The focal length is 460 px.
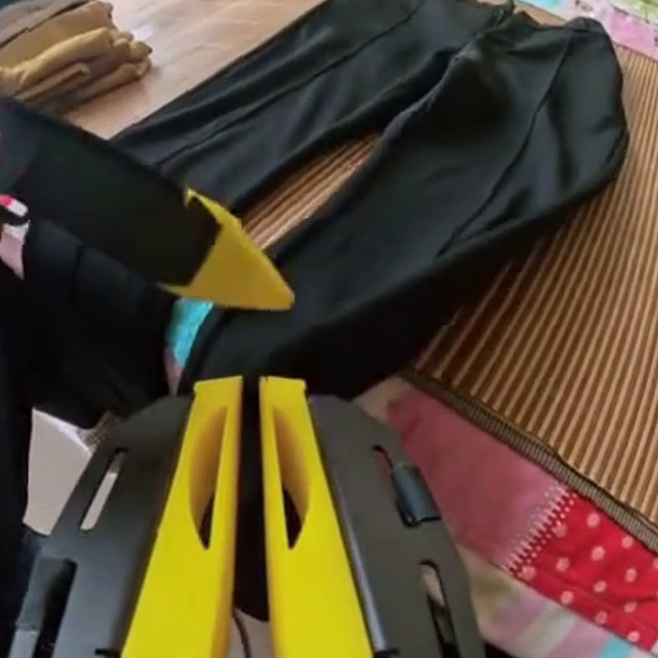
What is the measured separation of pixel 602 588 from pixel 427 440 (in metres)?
0.166

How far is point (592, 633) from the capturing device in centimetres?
25.5

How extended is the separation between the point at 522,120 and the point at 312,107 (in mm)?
238

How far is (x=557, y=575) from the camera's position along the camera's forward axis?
273 mm

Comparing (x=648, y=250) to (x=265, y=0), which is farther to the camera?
(x=265, y=0)

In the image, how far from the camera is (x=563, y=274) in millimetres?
389

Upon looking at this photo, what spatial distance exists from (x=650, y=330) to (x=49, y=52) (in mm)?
764

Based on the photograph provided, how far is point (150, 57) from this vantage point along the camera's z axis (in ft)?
2.130

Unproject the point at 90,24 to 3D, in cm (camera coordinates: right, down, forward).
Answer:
(-36.6, -52.6, 62.7)

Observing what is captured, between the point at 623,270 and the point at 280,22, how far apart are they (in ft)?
2.124

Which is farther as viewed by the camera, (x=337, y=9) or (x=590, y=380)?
(x=337, y=9)

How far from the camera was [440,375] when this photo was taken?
32.7cm

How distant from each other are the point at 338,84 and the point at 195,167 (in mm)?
219

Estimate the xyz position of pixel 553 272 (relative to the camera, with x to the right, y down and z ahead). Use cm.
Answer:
(19.6, -5.2, 38.9)

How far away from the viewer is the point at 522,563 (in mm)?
278

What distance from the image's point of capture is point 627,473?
295 millimetres

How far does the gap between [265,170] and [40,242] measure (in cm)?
24.4

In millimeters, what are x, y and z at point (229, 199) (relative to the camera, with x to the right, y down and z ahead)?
(-89, -121, 416)

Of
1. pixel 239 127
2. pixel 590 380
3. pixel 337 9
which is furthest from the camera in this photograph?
pixel 337 9

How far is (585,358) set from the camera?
1.127 ft

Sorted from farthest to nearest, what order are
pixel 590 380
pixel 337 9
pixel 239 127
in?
pixel 337 9 → pixel 239 127 → pixel 590 380

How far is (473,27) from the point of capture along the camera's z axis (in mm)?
646

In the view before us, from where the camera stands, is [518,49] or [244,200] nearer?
[244,200]
